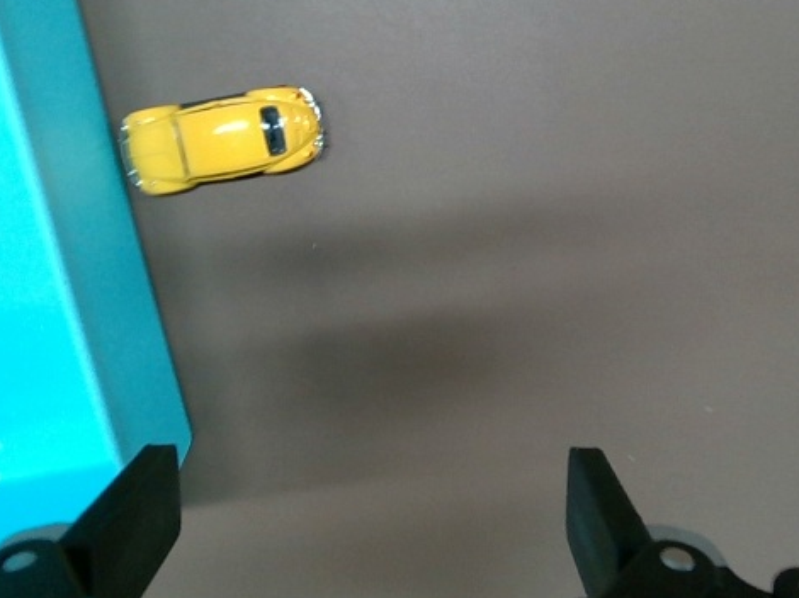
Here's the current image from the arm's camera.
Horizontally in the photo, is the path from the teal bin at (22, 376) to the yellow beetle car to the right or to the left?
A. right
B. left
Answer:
A
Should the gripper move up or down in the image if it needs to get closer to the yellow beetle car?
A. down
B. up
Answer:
B
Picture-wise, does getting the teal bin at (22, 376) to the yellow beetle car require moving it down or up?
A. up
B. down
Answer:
A
